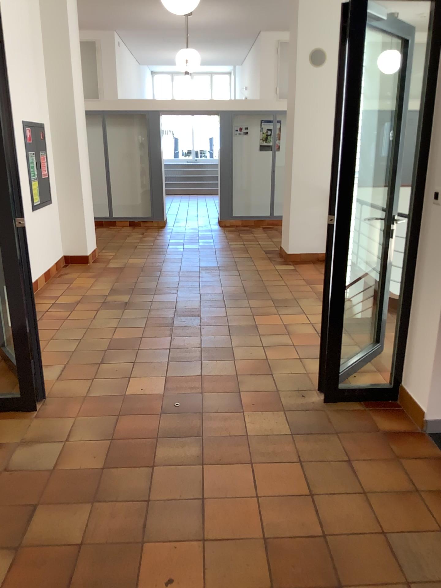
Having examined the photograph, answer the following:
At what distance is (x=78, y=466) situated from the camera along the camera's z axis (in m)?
2.48

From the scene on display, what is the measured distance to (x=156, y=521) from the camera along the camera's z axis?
6.95ft

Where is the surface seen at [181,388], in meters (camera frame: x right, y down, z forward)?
(-0.26, 0.68, 3.29)

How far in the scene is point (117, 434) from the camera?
2.76 meters

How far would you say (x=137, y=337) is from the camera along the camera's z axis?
413 cm

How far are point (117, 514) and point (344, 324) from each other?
2.52 m

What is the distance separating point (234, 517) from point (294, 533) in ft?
0.87

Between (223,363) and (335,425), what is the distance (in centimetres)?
108

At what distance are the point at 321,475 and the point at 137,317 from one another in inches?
103

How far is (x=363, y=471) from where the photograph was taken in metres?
2.44

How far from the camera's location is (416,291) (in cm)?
279

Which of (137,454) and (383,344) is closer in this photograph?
(137,454)

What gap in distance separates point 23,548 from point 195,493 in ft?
2.48

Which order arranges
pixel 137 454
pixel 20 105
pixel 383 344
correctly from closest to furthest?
pixel 137 454 < pixel 383 344 < pixel 20 105

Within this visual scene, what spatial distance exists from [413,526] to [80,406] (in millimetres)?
1971

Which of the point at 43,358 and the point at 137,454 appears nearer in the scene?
the point at 137,454

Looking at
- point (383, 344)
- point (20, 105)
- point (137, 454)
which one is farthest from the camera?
point (20, 105)

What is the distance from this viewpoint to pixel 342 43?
103 inches

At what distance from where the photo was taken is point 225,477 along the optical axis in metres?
2.39

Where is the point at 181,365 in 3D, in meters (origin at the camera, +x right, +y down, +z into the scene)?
(-0.28, 0.58, 3.63)

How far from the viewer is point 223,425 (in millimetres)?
2857

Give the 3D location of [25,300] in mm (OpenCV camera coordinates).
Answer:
(-1121, 77, 2811)
